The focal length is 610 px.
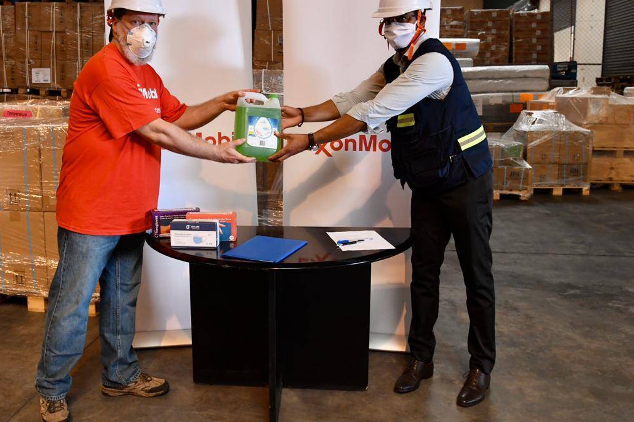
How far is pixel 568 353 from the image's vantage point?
3.54 meters

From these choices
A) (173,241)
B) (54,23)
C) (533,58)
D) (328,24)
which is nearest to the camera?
(173,241)

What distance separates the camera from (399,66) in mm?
2940

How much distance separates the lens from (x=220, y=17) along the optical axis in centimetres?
328

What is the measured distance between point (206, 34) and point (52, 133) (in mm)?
1251

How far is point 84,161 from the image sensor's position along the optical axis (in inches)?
95.8

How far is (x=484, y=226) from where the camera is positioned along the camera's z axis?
2.82 metres

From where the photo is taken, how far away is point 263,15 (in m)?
5.47

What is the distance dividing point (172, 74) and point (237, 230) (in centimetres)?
103

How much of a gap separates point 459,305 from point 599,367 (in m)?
1.08

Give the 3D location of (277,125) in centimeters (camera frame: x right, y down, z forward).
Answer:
(-17, -36, 254)

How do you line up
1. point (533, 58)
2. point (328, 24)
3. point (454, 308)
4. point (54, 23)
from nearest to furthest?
1. point (328, 24)
2. point (454, 308)
3. point (54, 23)
4. point (533, 58)

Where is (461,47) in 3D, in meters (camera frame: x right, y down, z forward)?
(2.23, -2.54, 9.53)

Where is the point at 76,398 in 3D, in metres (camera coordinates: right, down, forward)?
(-1.14, 0.89, 2.88)

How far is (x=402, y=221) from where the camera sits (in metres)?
3.41

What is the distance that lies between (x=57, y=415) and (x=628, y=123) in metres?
8.07

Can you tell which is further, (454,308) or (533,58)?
(533,58)

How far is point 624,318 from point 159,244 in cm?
311

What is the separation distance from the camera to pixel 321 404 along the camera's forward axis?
287 centimetres

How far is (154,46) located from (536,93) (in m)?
8.26

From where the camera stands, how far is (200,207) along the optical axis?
347 centimetres

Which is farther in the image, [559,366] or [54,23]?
[54,23]

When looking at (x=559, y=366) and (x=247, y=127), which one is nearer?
(x=247, y=127)
